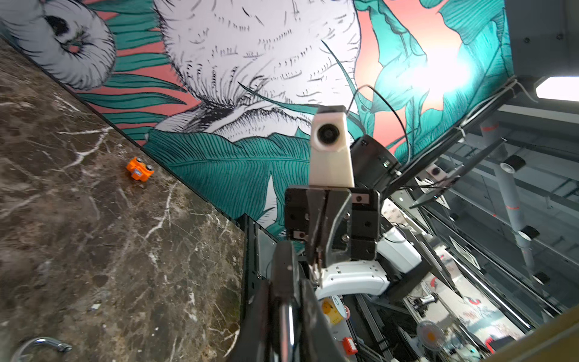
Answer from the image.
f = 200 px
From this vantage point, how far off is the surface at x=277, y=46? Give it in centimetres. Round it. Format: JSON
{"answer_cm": 51}
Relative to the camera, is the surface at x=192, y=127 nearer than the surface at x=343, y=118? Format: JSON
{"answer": false}
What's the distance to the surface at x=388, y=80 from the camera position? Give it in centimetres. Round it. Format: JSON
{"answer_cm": 58}
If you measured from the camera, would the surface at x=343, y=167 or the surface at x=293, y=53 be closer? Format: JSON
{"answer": "surface at x=343, y=167"}
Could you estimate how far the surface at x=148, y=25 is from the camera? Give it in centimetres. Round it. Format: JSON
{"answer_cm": 47}
